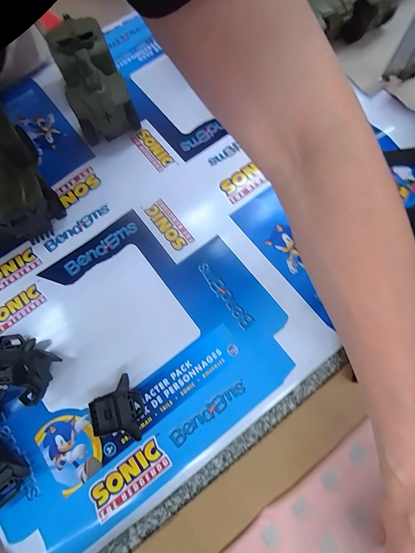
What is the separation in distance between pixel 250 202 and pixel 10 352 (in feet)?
1.175

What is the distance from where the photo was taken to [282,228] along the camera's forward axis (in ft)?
1.282

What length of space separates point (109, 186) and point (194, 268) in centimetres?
17.2

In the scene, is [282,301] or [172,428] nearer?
[172,428]

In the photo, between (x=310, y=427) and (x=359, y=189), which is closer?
(x=359, y=189)

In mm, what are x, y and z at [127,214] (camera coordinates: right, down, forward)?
(-110, -86, 402)

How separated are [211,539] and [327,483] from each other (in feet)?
0.420

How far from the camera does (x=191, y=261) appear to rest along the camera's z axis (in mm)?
385

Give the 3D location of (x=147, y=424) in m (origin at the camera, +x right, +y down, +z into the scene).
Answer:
(-0.068, 0.167, 0.329)

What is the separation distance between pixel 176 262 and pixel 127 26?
17.19 inches

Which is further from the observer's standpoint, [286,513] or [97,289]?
[97,289]

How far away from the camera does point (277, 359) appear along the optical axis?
0.346 meters

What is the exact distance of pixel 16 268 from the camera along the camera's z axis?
38.9 centimetres

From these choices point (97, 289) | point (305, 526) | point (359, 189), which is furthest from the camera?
point (97, 289)

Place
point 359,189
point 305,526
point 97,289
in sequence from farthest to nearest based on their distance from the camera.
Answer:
point 97,289, point 305,526, point 359,189

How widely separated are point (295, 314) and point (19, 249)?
14.68 inches

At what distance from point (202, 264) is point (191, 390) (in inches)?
6.08

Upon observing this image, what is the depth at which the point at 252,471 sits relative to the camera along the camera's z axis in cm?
30.9

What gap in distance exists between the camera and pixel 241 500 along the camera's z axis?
0.984ft

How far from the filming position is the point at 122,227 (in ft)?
1.302

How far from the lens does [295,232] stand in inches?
8.17

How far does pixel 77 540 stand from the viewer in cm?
28.7

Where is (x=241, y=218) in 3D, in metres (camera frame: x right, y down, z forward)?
(0.046, -0.080, 0.399)
